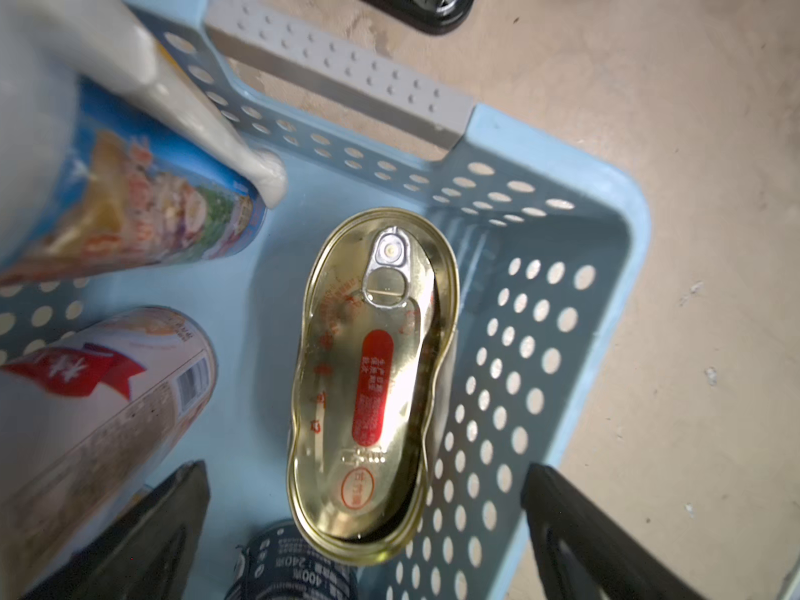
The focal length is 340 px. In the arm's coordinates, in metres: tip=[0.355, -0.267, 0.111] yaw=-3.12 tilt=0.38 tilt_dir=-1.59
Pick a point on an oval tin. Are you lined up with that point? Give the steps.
Oval tin: at (373, 385)
Spot straight below the gripper: (371, 425)
Gap right in the picture: about 0.000 m
Gap up in the picture: about 0.015 m
Picture right, in the arm's axes = (cos(yaw), sin(yaw)) = (cos(-3.12), sin(-3.12)) = (-1.000, -0.022)
Picture up, in the arm's axes = (-sin(yaw), cos(yaw)) = (0.022, -1.000)
Move = gap right * picture right + gap up * picture up = 0.000 * (-1.000, -0.022) + 0.015 * (0.022, -1.000) = (0.000, -0.015) m
Goal = tip + move = (0.355, -0.267) + (0.000, -0.015) = (0.355, -0.282) m
Length of the move = sqrt(0.000^2 + (-0.015)^2) = 0.015 m
Lined up (within 0.02 m)? 0.015 < 0.02, so yes
